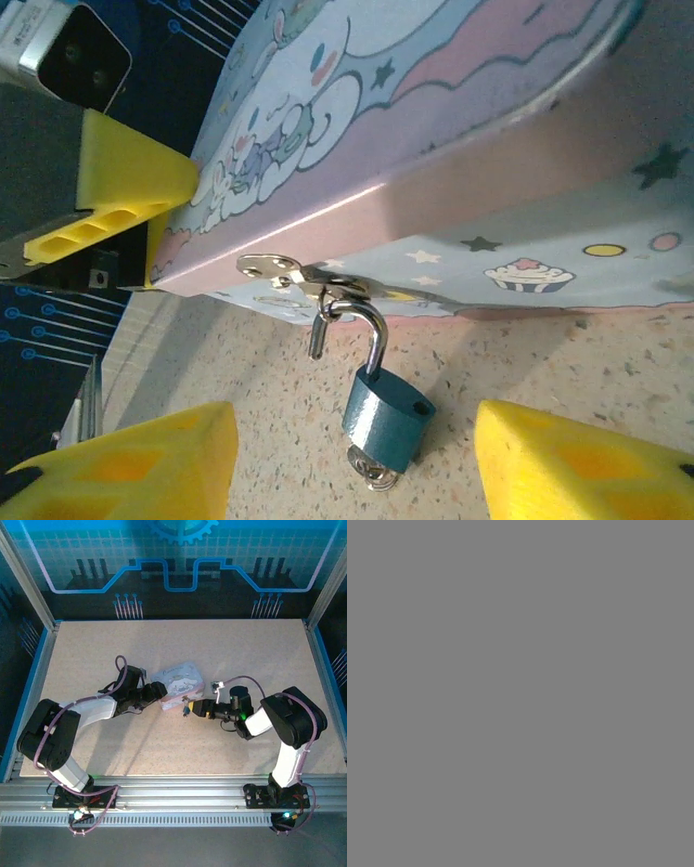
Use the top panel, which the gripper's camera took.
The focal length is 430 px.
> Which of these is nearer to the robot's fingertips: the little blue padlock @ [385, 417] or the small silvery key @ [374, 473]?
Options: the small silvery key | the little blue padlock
the little blue padlock
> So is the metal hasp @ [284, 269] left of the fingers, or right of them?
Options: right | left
left
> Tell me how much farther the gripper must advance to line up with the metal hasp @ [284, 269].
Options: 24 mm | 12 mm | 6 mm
24 mm
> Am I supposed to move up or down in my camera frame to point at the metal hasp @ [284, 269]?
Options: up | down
up
